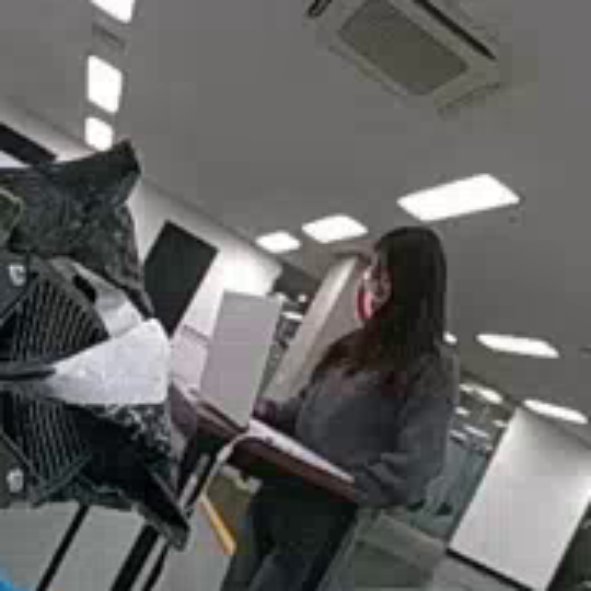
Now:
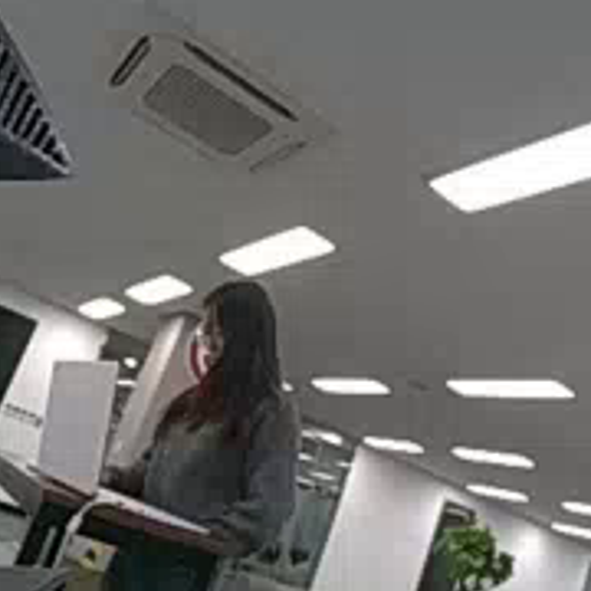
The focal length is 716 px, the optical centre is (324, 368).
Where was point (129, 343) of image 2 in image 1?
[301, 279]
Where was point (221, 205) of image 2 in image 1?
[405, 146]
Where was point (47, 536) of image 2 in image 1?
[199, 463]
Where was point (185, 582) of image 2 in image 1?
[327, 522]
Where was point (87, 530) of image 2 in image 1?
[236, 461]
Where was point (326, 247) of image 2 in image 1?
[509, 198]
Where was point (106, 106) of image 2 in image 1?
[303, 39]
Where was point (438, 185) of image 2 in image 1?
out of view
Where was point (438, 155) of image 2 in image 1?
out of view
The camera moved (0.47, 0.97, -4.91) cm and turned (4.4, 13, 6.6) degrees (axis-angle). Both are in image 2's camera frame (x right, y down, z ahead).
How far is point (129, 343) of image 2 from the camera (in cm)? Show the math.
Match in image 1: (301, 279)
Lens distortion: small
Without the rotation = (301, 279) rotated by (-4.4, -13, -6.6) degrees = (128, 345)
Parallax in y = 345 - 343 = 2 px, too small to triangulate
Estimated depth ≈ 731.7 cm
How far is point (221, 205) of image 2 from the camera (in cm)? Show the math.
Match in image 1: (405, 146)
Lens distortion: small
Without the rotation = (405, 146) rotated by (-4.4, -13, -6.6) degrees = (220, 206)
Parallax in x = 220 - 221 = -1 px, too small to triangulate
Estimated depth ≈ 422.0 cm
